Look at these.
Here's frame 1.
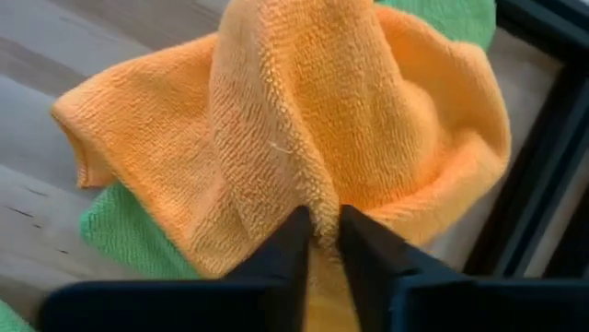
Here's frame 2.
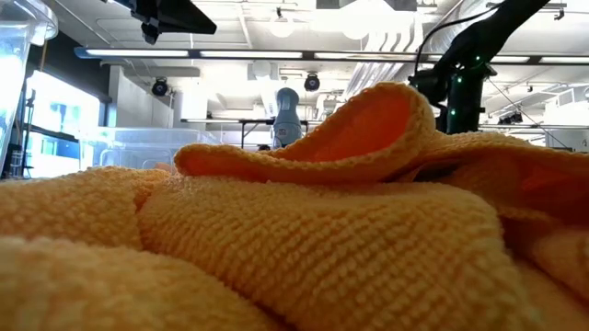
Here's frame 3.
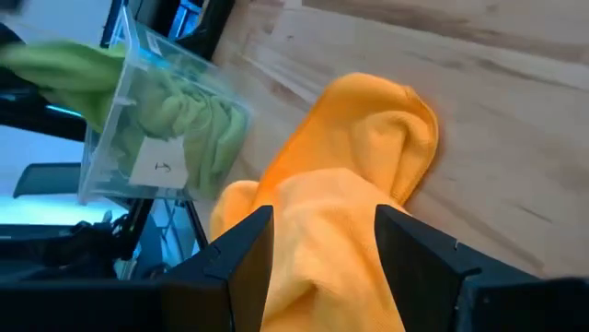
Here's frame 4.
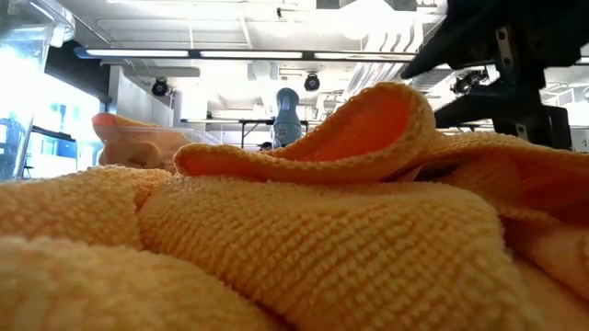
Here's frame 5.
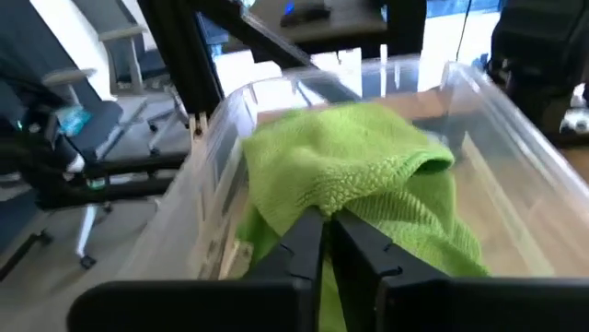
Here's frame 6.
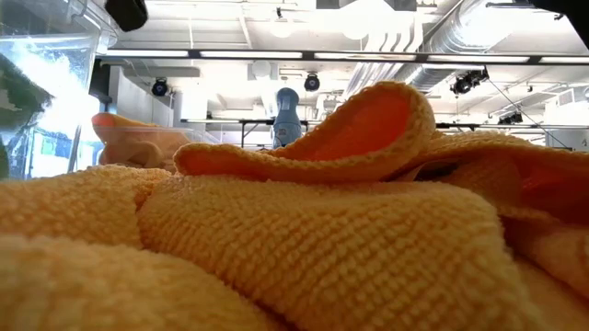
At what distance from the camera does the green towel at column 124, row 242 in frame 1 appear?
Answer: 149 millimeters.
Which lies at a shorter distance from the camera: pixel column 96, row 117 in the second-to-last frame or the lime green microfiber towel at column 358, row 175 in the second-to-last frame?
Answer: The lime green microfiber towel at column 358, row 175 in the second-to-last frame.
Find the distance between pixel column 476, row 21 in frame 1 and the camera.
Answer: 147 millimeters.
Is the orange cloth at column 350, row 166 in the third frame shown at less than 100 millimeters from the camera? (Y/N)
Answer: N.
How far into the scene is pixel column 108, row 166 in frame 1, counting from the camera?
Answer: 134 millimeters.
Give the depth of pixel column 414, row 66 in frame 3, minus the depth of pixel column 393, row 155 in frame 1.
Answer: 103 millimeters.
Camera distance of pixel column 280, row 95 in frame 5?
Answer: 252 millimeters.
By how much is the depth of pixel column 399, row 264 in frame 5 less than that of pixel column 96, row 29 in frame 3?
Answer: 2568 millimeters.
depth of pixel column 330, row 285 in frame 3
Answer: 148 millimeters.
